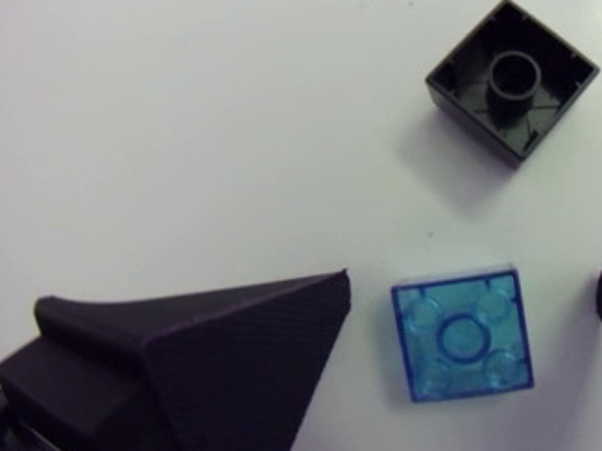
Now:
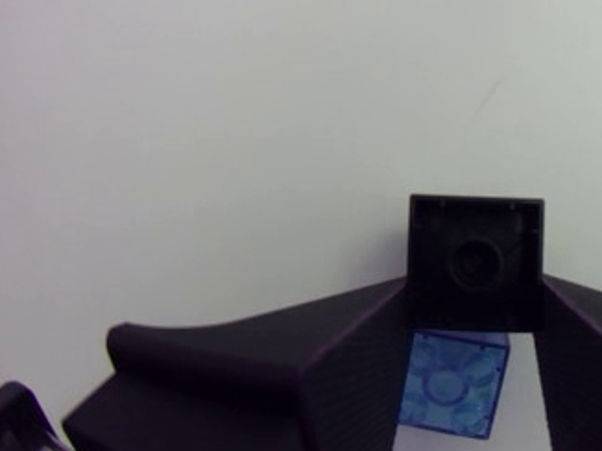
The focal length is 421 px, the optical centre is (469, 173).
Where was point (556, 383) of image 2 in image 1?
on the gripper
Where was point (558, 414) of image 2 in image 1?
on the gripper
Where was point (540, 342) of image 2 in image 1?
on the gripper
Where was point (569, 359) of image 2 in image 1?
on the gripper
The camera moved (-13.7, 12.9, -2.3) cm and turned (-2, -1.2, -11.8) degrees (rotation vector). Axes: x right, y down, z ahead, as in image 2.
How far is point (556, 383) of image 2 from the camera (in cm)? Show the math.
Same point in image 1: it moves with the camera, so can't triangulate
Depth ≈ 8.0 cm
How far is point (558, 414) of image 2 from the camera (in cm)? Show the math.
Same point in image 1: it moves with the camera, so can't triangulate
Depth ≈ 7.7 cm
